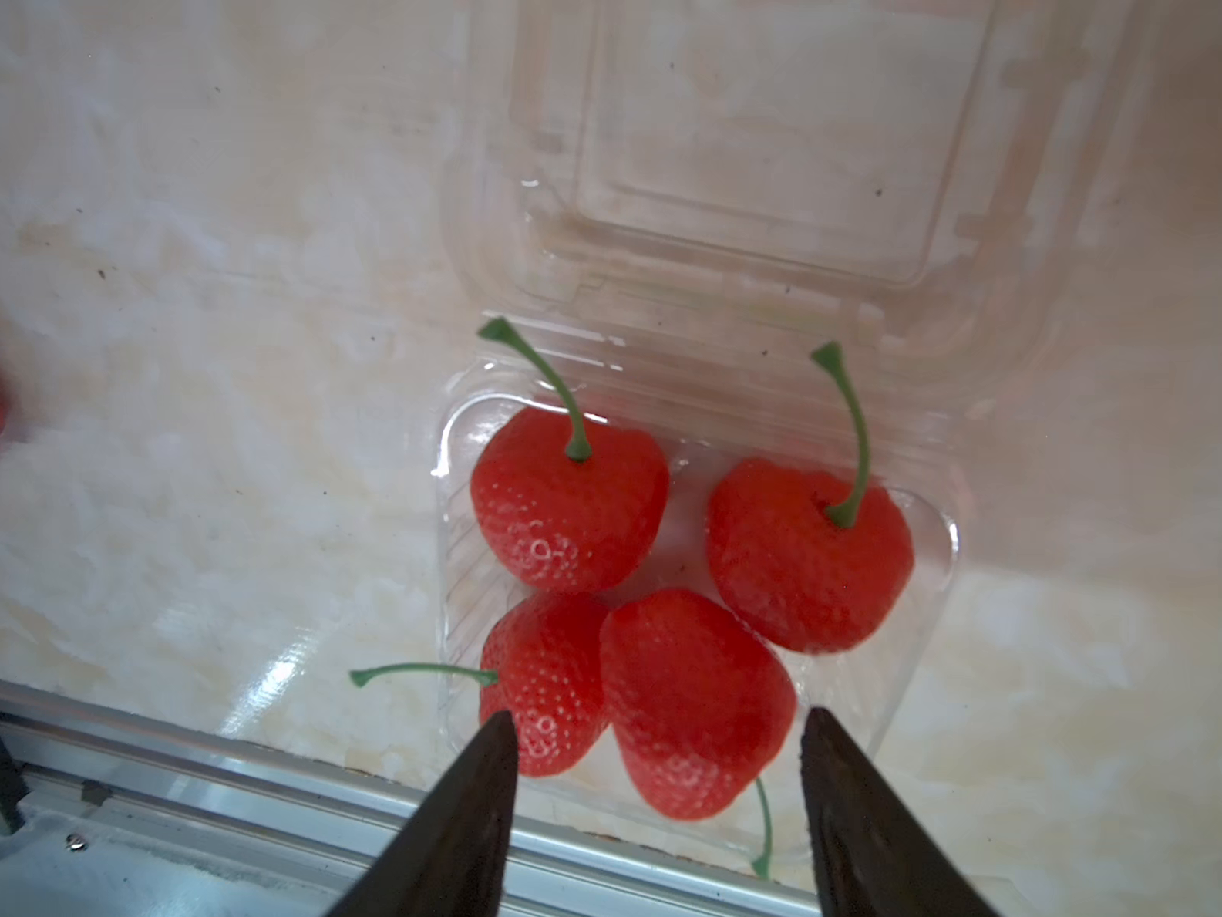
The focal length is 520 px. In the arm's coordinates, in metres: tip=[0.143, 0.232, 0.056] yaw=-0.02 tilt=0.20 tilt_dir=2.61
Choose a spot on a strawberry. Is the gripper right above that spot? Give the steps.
Strawberry: at (699, 692)
Where the gripper would land: (656, 726)
Error right in the picture ≈ 0.008 m
Error up in the picture ≈ 0.005 m
Picture right, in the arm's axes = (cos(yaw), sin(yaw)) = (cos(-0.02), sin(-0.02)) = (1.000, -0.020)
Picture up, in the arm's axes = (-sin(yaw), cos(yaw)) = (0.020, 1.000)
Move = error right × picture right + error up × picture up = 0.008 × (1.000, -0.020) + 0.005 × (0.020, 1.000) = (0.008, 0.005) m
Goal = tip + move = (0.143, 0.232) + (0.008, 0.005) = (0.151, 0.237) m
Length of the move = √(0.008² + 0.005²) = 0.009 m
Lined up (within 0.02 m)? 0.009 < 0.02, so yes
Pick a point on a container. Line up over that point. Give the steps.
Container: at (740, 181)
Where the gripper would land: (656, 726)
Error right in the picture ≈ 0.009 m
Error up in the picture ≈ 0.092 m
Picture right, in the arm's axes = (cos(yaw), sin(yaw)) = (cos(-0.02), sin(-0.02)) = (1.000, -0.020)
Picture up, in the arm's axes = (-sin(yaw), cos(yaw)) = (0.020, 1.000)
Move = error right × picture right + error up × picture up = 0.009 × (1.000, -0.020) + 0.092 × (0.020, 1.000) = (0.011, 0.092) m
Goal = tip + move = (0.143, 0.232) + (0.011, 0.092) = (0.154, 0.324) m
Length of the move = √(0.011² + 0.092²) = 0.093 m
Lined up before moving (within 0.02 m)? 0.093 ≥ 0.02, so no
